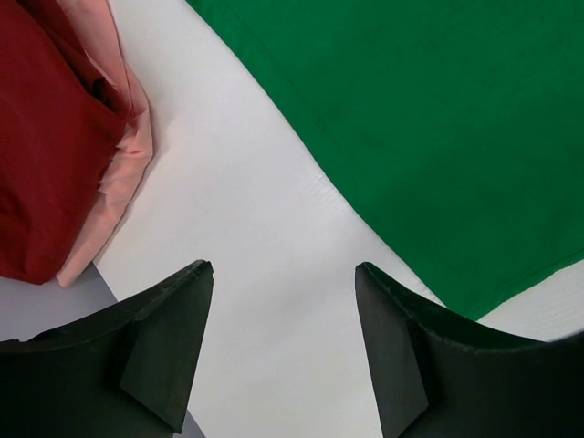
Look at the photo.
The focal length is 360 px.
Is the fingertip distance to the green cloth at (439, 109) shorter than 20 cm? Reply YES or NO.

YES

